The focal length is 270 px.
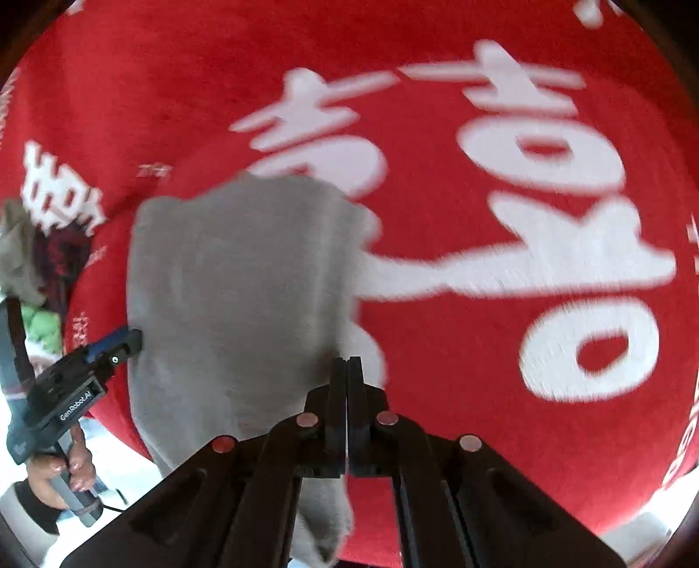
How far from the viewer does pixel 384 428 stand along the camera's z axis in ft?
0.238

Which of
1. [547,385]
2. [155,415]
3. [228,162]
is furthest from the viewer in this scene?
[228,162]

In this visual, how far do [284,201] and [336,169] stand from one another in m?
0.070

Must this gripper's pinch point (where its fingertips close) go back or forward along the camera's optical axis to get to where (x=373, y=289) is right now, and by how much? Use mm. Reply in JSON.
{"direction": "forward", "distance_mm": 46}

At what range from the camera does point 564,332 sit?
128mm

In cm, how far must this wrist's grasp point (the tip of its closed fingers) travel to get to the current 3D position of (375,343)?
4.6

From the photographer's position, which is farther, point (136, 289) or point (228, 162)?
point (228, 162)

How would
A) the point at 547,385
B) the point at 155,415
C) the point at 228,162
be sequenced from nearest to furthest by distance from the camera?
the point at 547,385, the point at 155,415, the point at 228,162

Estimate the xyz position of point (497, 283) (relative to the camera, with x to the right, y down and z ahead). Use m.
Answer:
(0.095, -0.009, 0.148)

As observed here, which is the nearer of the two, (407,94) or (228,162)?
(407,94)

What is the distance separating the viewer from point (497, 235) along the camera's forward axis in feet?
0.495

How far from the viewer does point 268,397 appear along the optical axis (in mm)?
142

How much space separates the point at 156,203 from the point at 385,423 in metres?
0.283

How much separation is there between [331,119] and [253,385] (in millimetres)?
233

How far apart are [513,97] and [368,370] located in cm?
26.2

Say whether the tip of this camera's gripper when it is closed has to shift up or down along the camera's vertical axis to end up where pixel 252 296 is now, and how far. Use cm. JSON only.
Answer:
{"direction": "up", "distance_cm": 3.7}

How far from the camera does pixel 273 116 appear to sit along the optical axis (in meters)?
0.244

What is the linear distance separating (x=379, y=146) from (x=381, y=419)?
19.6cm

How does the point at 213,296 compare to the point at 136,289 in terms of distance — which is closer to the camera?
the point at 213,296

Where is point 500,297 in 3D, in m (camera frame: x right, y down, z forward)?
(0.096, 0.000, 0.147)

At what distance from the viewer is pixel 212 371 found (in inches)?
6.18

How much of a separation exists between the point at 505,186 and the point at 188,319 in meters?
0.244

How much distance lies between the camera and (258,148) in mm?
243

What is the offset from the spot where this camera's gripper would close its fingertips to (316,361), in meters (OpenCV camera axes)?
(-0.016, -0.003, 0.010)

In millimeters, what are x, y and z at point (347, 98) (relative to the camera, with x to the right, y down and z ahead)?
(2, -195, 210)

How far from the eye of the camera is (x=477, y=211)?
6.20 inches

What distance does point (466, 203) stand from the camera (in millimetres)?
161
